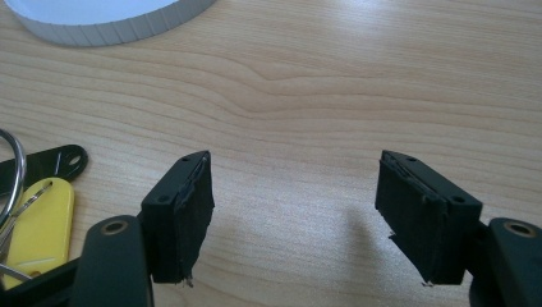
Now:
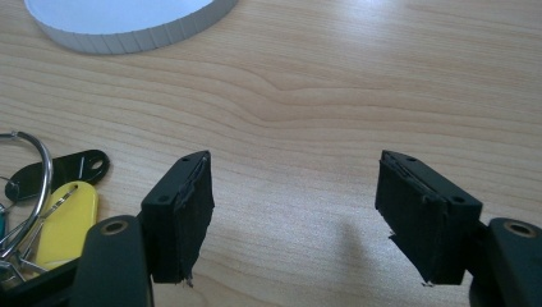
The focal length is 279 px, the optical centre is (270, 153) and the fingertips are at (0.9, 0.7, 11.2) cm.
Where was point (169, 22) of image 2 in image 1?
[150, 12]
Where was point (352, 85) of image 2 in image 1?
[342, 73]
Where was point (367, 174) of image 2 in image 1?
[357, 166]
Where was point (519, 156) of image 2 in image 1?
[516, 145]
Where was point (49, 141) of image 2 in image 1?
[25, 136]
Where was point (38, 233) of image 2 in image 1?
[10, 232]
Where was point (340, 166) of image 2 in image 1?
[329, 158]
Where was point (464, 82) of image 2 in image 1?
[459, 69]
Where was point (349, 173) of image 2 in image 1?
[338, 165]
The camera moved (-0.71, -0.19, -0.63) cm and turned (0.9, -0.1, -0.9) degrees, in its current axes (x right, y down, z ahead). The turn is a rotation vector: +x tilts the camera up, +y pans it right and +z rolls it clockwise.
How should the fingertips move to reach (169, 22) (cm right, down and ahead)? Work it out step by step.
Same point in image 1: (150, 12)
Lens distortion: small
With the camera's turn undone = (150, 12) rotated by (-0.9, 0.1, 0.9) degrees = (154, 16)
Shift in x = 154 - 169 = -15 px
Pixels from centre = 154 - 270 = -116 px
Depth = (focal length * move right - pixels from centre * move ahead) / shift = (279 * (-0.71) - (-116) * (-0.63)) / (-15) = (-198.09 - 73.08) / (-15) = -271.17 / (-15) = 18.1 cm
Right of the camera = (x - centre x) * depth / focal length = (169 - 270) * 18.1 / 279 = -6.6 cm
Down from the camera = (y - centre y) * depth / focal length = (22 - 153) * 18.1 / 279 = -8.5 cm
Offset = (right, down, depth) - fingertips = (-6.6, -8.5, 18.1) - (0.9, 0.7, 11.2) = (-7.5, -9.2, 6.9) cm
Between the fingers? no
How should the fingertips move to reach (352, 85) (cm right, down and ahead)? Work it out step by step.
Same point in image 1: (342, 73)
Lens distortion: small, but the parallax is too slight for a reliable depth
Depth by eye ~ 16.9 cm
Right of the camera = (x - centre x) * depth / focal length = (352 - 270) * 16.9 / 279 = 5.0 cm
Down from the camera = (y - centre y) * depth / focal length = (85 - 153) * 16.9 / 279 = -4.1 cm
Offset = (right, down, depth) - fingertips = (5.0, -4.1, 16.9) - (0.9, 0.7, 11.2) = (4.1, -4.8, 5.7) cm
Between the fingers? no
